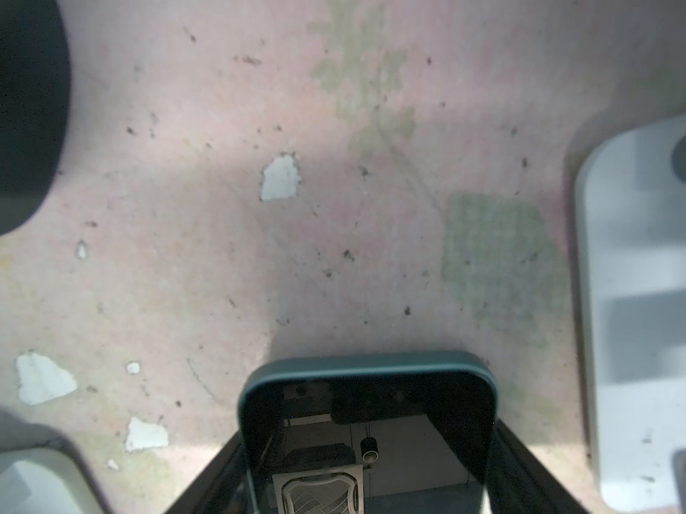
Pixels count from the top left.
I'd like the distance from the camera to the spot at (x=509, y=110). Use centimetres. roughly 6.8 cm
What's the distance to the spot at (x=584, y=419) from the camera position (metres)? roughly 0.085 m
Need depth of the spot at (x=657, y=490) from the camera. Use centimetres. roughly 8.1 cm
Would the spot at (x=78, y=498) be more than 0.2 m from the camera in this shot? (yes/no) no
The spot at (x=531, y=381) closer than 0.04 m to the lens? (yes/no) no
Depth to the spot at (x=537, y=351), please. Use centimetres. roughly 8.1 cm
